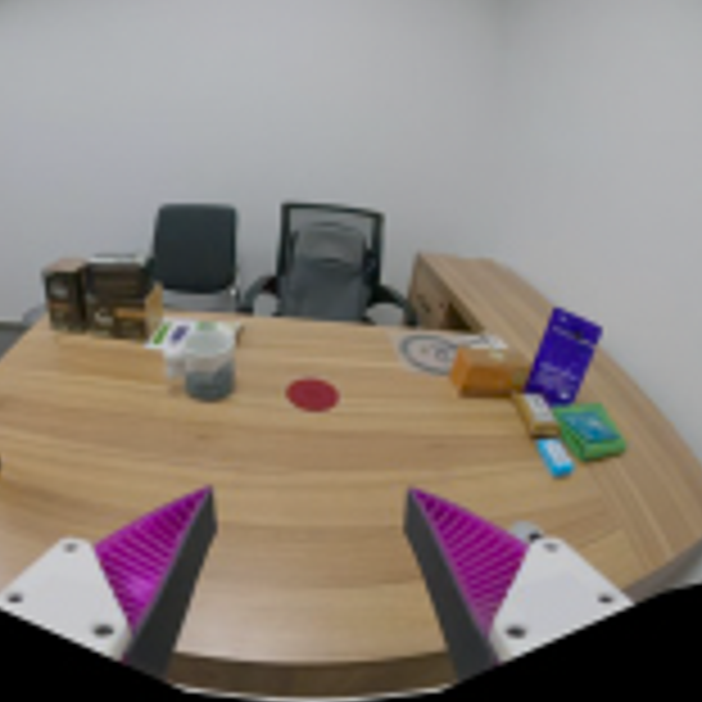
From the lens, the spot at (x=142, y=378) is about 639 mm away.
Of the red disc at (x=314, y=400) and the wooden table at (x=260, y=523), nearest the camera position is the wooden table.
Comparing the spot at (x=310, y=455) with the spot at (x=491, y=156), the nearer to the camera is the spot at (x=310, y=455).
